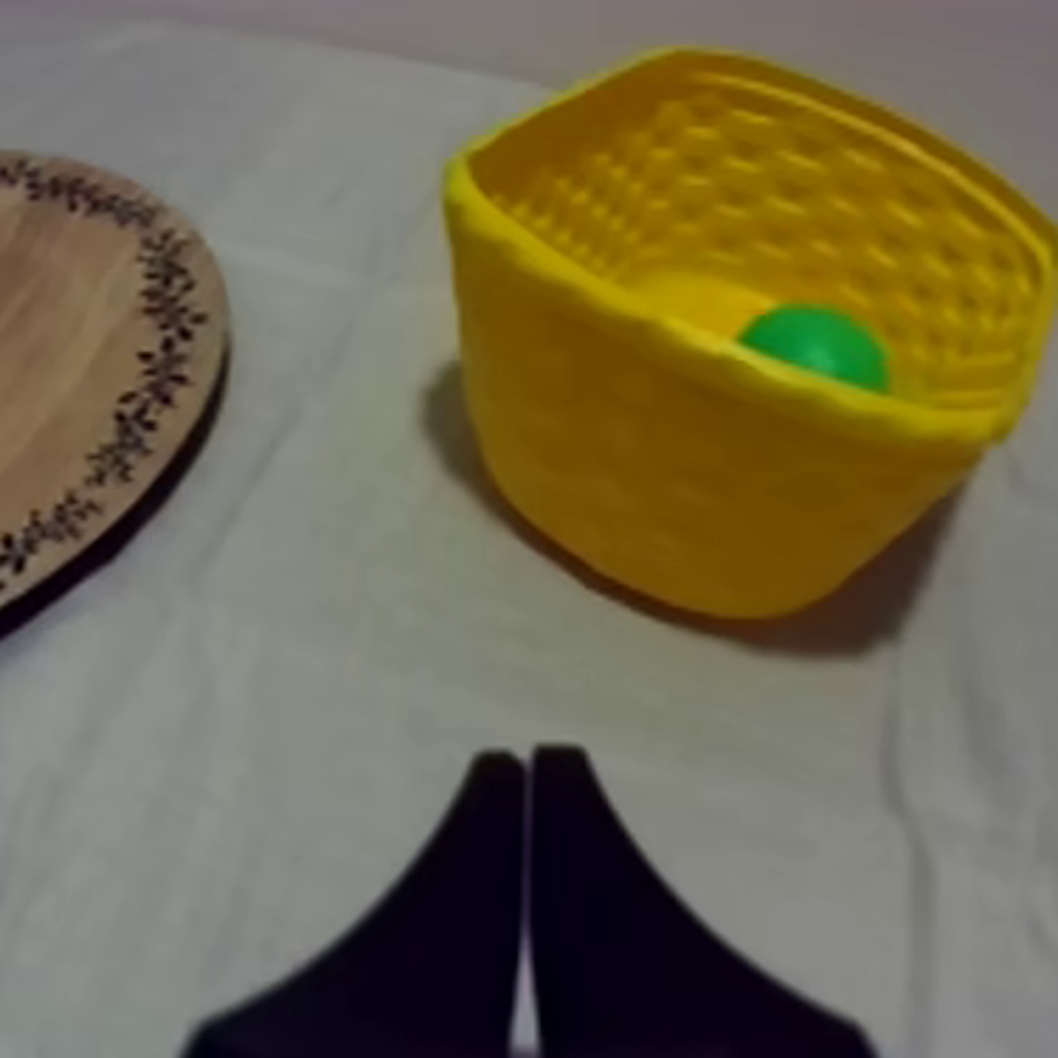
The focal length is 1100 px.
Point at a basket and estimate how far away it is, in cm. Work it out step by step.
Location: (679, 462)
Opposite edges: (442, 193), (976, 459)
Size in the image = sqrt((976 - 442)^2 + (459 - 193)^2) = 597 px
Real size: about 16.3 cm
Distance from the camera = focal length * real size / size in the image = 1100 * 16.3 / 597 = 30.0 cm
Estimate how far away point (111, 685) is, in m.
0.288
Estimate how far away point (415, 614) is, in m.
0.329
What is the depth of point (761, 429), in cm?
27.5
